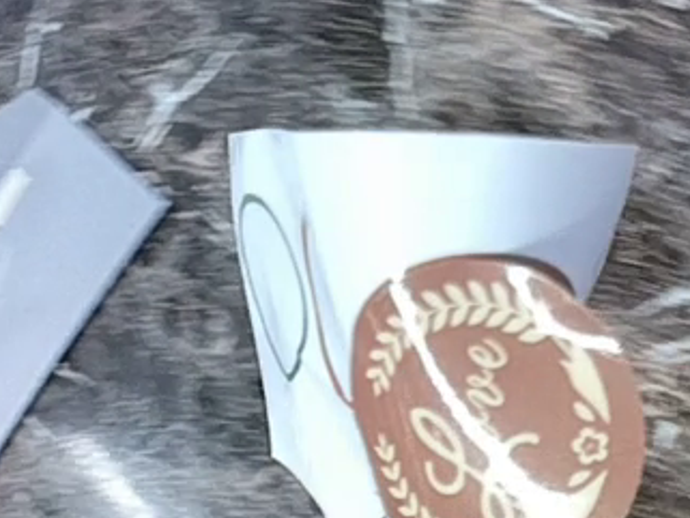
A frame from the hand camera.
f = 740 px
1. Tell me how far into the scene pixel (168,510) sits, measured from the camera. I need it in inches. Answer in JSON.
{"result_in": 11.6}
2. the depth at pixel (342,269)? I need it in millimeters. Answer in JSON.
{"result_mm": 72}
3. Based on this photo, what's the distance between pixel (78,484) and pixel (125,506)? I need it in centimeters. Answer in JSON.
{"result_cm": 2.9}
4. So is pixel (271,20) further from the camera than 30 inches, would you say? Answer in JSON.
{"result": false}
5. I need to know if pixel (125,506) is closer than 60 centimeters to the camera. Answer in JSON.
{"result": true}
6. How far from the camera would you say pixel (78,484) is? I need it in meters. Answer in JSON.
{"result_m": 0.314}
